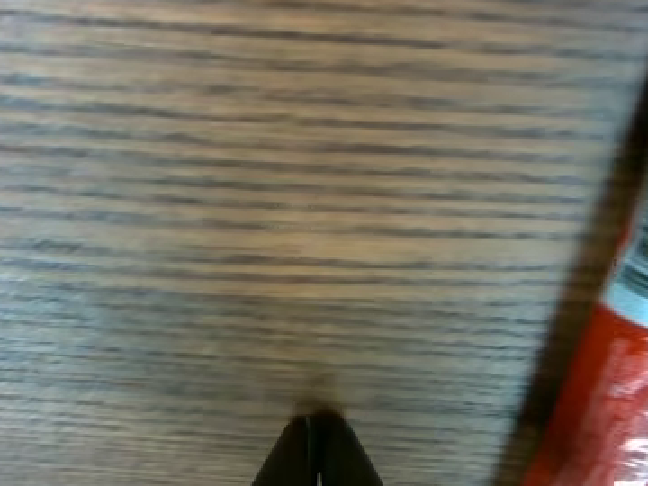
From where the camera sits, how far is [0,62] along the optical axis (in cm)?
6.9

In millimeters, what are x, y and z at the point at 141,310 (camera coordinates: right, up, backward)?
(-27, -10, -85)

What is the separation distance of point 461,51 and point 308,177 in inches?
0.96

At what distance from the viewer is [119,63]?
70mm

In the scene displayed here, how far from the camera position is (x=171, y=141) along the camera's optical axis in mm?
74

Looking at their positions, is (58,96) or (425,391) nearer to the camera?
(58,96)

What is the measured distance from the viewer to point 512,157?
76 mm

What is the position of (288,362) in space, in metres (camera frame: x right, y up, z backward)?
(-0.005, -0.018, -0.089)

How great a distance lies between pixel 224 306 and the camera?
8.5 cm

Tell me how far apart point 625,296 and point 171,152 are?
0.205 ft

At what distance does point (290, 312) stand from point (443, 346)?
0.94 inches

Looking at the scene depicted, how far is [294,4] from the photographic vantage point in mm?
67

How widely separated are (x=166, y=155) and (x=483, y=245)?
4.5 centimetres

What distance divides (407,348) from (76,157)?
5.4cm

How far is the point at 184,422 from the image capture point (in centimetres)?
9.4

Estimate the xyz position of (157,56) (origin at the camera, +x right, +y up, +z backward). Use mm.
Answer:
(-20, 22, -69)

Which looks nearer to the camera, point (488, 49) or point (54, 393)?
point (488, 49)

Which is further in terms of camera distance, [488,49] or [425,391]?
[425,391]

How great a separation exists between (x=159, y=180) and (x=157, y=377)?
3.2cm

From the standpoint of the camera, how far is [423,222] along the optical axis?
8.0 cm

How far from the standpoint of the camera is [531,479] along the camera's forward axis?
9.5cm
